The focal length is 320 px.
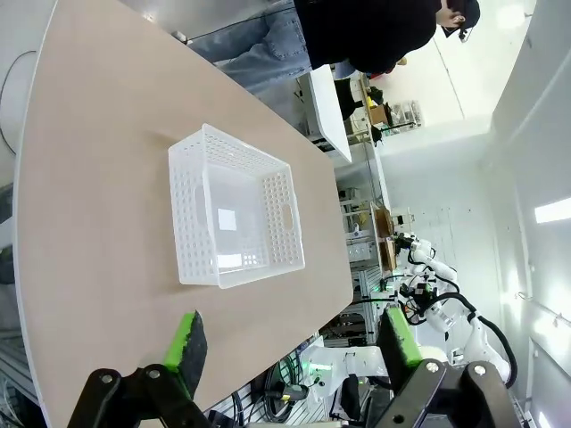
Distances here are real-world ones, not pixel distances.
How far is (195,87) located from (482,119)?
4630 mm

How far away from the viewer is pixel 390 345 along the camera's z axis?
0.117 m

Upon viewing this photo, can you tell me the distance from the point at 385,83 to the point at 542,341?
162.01 inches

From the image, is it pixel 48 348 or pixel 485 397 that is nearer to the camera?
pixel 485 397

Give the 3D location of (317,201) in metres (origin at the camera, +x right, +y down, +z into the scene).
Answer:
(0.101, -0.055, 1.002)

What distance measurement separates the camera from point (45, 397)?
20.5cm

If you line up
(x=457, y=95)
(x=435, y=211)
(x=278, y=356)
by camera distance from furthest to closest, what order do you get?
(x=435, y=211) → (x=457, y=95) → (x=278, y=356)

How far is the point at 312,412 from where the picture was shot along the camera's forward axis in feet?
3.452

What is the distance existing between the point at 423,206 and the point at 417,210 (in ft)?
0.403

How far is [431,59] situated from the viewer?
12.571ft

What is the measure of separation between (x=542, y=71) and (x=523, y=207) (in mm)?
1851

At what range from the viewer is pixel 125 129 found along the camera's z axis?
1.199 ft

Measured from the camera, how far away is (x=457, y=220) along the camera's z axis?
4.510 meters

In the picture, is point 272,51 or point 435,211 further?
point 435,211

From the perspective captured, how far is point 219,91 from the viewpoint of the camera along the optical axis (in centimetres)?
58.2

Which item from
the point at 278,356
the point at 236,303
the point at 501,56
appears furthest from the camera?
the point at 501,56

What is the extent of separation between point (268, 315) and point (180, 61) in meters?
0.495

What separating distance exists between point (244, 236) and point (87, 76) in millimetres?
377

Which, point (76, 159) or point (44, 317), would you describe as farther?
point (76, 159)

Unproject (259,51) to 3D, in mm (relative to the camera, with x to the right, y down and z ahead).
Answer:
(-101, -663, 1160)

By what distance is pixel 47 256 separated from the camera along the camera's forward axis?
0.817 ft

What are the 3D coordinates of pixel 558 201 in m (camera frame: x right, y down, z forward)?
(2.992, -0.193, 2.608)

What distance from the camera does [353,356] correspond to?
1.035 m
